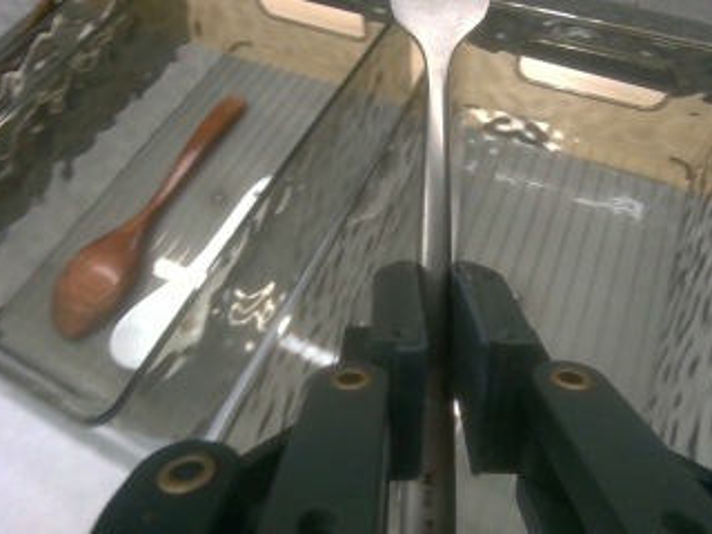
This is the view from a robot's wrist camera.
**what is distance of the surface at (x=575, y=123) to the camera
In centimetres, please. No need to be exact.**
29cm

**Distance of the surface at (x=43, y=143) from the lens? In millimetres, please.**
324mm

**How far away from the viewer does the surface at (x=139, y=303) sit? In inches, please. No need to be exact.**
10in

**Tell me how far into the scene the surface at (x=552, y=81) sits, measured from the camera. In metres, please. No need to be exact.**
0.27m

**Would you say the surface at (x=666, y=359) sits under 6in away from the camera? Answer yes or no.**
no

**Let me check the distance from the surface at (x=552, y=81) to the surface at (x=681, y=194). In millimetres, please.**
101mm

